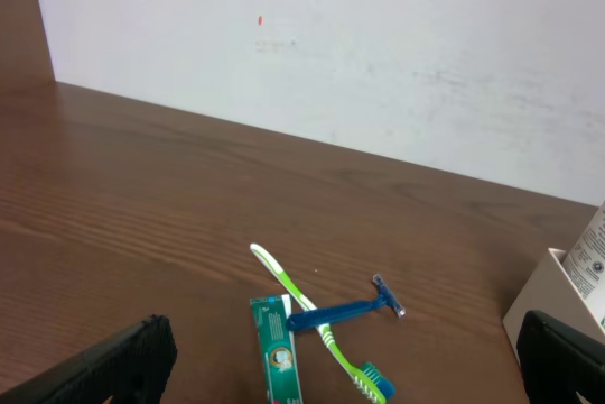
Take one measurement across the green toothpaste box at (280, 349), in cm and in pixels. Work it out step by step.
True size ≈ 2.3 cm
Edge pixels: (260, 353), (293, 348)
Size in the image = √((293 - 260)² + (353 - 348)²) = 33 px
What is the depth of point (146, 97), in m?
0.624
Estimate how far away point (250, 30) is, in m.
0.543
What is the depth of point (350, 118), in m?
0.595
